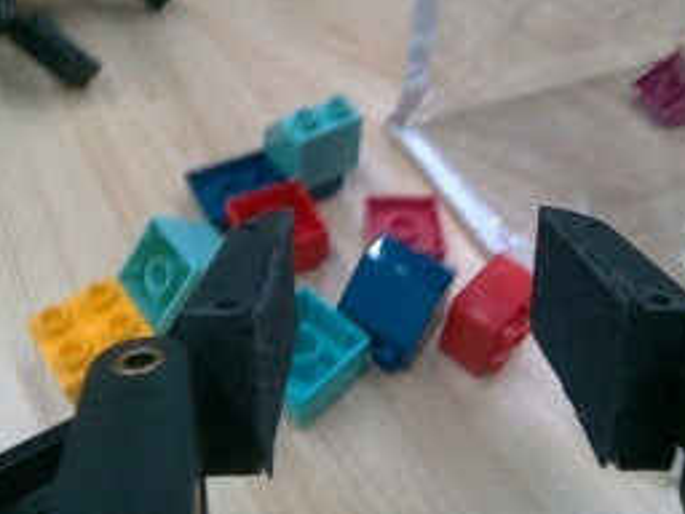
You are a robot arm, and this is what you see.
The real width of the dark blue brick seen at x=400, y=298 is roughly 34 millimetres.
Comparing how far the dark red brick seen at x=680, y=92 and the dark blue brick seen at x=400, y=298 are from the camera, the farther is the dark red brick.
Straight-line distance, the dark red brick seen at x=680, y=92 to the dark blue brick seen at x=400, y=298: 225 millimetres.
